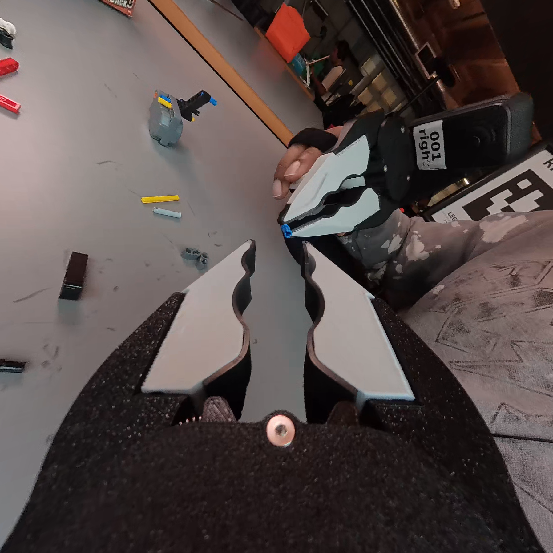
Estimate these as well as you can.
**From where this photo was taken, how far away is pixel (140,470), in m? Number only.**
0.047

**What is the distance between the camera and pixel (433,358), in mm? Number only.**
72

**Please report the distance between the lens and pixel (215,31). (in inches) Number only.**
24.1

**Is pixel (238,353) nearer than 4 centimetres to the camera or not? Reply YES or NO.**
NO

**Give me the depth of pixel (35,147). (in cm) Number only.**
17.4

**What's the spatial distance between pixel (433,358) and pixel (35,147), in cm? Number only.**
26.3

